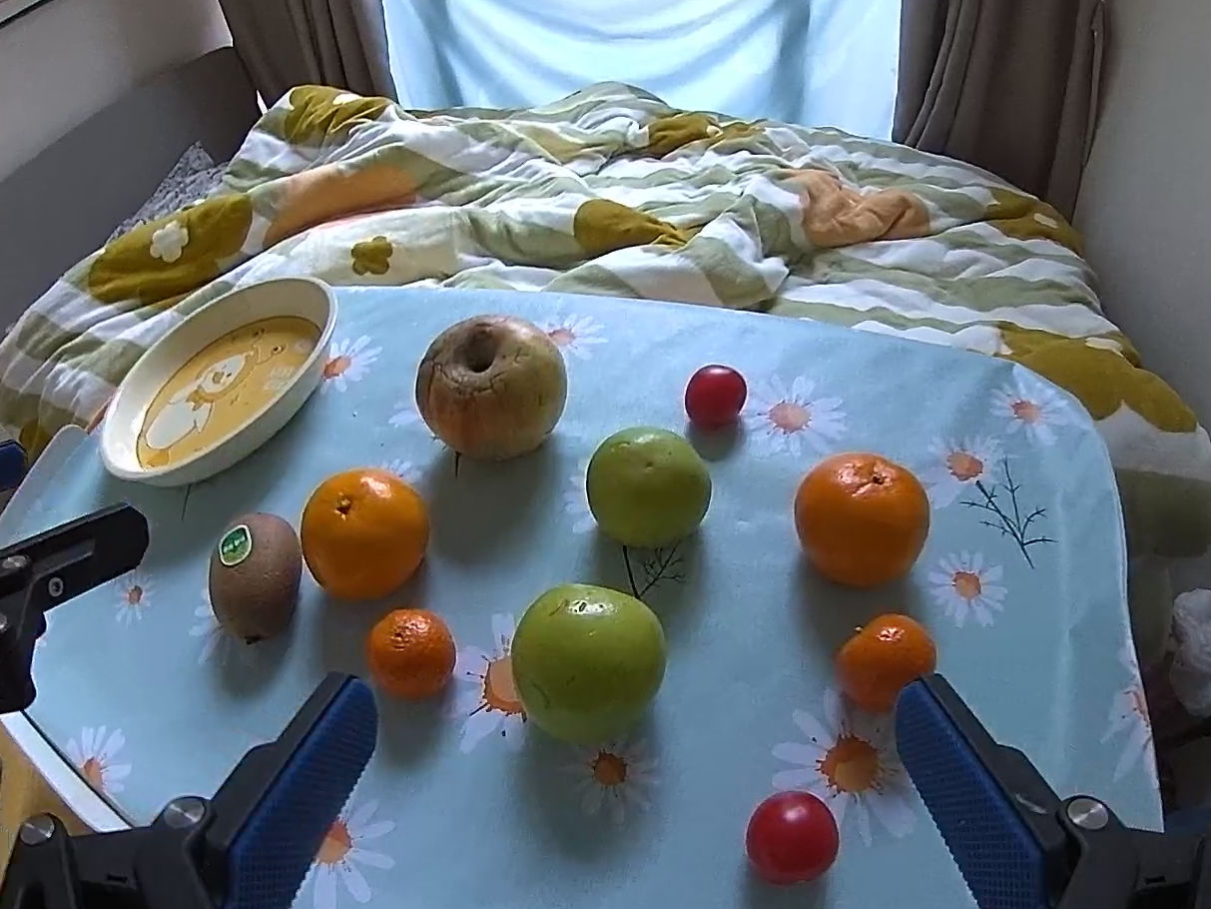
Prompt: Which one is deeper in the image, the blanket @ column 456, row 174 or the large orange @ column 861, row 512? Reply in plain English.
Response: The blanket.

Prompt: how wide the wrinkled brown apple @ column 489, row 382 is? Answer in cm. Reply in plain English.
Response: Probably around 7.1 cm.

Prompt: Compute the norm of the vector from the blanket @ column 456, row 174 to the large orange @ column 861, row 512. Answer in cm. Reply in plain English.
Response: It's about 94.9 cm.

